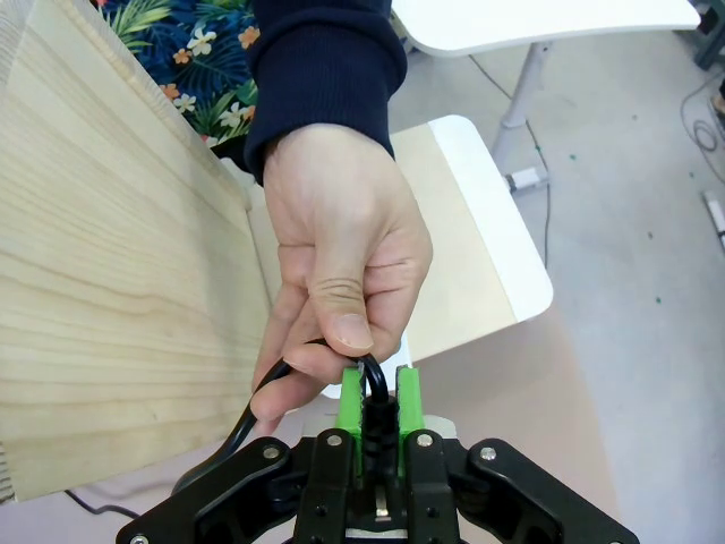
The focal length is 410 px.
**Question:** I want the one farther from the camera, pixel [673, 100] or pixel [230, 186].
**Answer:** Pixel [673, 100].

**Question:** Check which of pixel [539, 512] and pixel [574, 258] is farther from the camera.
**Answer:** Pixel [574, 258].

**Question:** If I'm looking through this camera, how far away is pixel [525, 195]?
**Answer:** Roughly 134.6 cm.

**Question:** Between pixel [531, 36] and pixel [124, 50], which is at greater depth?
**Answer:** Pixel [531, 36].

